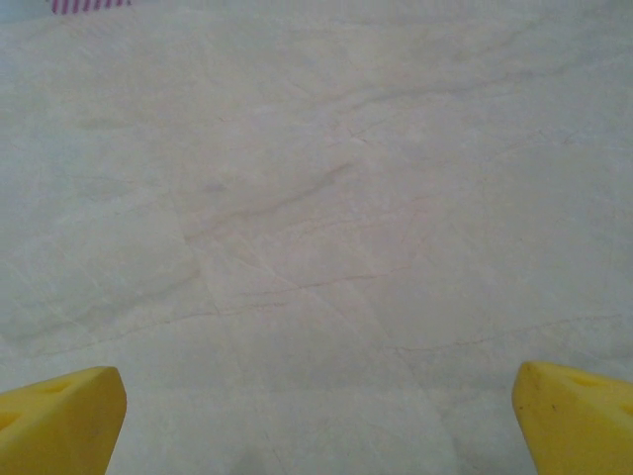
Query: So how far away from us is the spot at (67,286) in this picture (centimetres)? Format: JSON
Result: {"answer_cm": 18.7}
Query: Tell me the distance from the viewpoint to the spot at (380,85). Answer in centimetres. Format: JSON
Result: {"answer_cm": 24.4}
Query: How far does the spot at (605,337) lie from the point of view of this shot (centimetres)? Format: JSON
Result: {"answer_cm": 14.1}
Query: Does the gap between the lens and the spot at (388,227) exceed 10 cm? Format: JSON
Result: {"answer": true}
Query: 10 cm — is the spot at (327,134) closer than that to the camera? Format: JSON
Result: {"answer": false}
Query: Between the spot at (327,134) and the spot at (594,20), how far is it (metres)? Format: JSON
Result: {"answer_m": 0.199}
